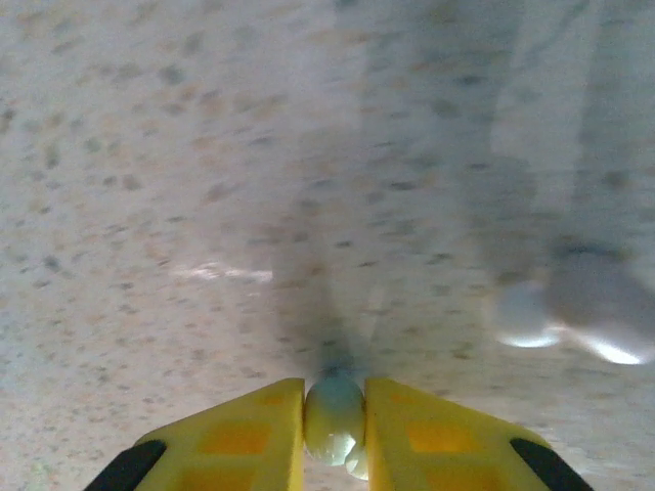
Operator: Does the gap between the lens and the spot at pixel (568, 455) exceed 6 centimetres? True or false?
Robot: True.
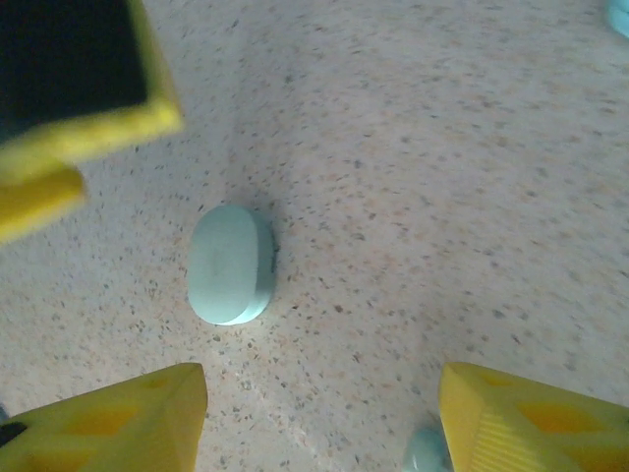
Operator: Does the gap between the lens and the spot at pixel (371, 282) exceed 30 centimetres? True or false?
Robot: False.
